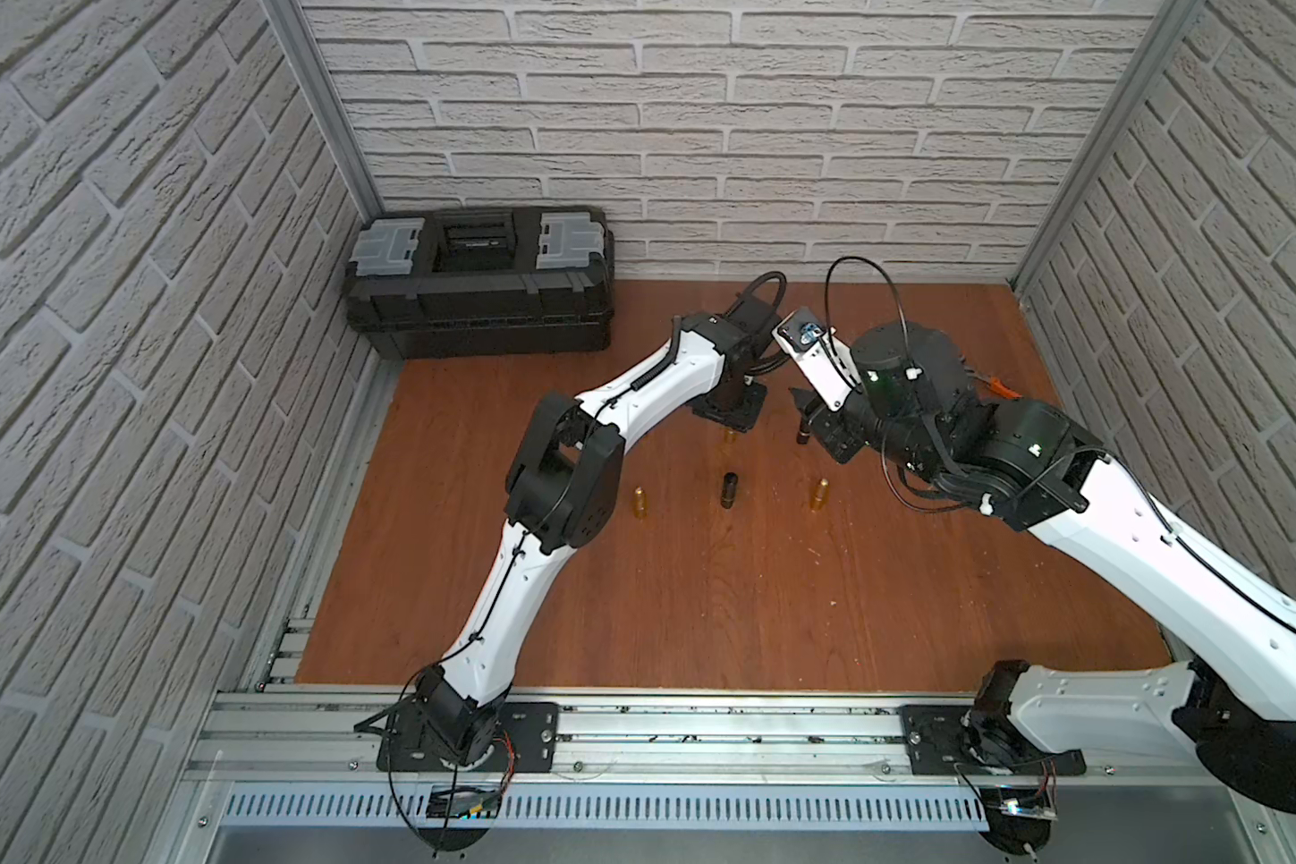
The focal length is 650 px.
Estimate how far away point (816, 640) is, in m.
0.83
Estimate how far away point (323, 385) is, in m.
1.00
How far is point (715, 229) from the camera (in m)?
1.19
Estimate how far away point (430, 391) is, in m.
1.08
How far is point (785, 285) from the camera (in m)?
0.89
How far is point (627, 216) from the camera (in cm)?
115.9
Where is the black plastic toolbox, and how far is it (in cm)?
(488, 279), 98.2 cm
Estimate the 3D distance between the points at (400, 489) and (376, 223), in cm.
42.9
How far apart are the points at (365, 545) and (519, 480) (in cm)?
44.3
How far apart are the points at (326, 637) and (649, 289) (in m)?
0.74
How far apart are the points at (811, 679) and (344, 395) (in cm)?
83.2
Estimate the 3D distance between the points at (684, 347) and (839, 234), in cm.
61.3
